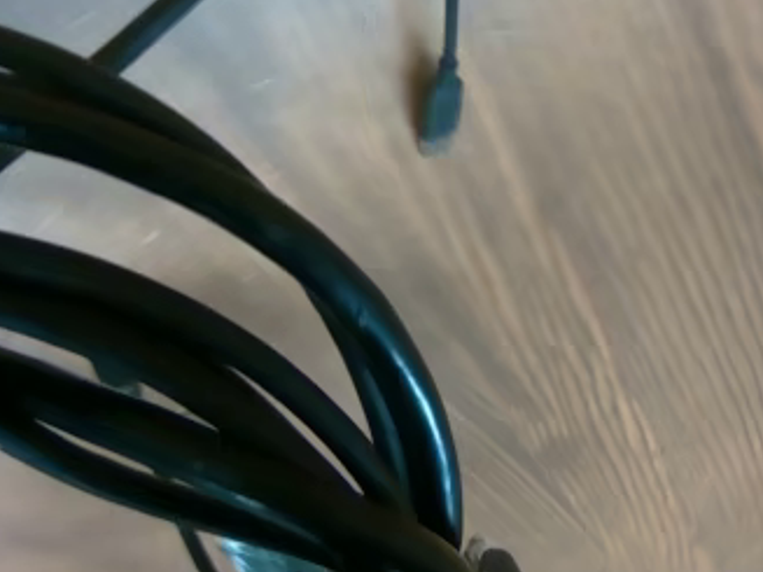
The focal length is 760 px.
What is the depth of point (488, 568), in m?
0.086
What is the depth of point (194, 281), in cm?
29.1
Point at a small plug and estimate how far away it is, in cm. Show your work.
Pixel: (444, 92)
Edges: (434, 154), (450, 59)
Apparent size = √((450 - 434)² + (154 - 59)²) = 96 px
Real size ≈ 3.7 cm
Depth = focal length × real size / apparent size = 760 × 3.7 / 96 = 29.3 cm
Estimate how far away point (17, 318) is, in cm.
7.7
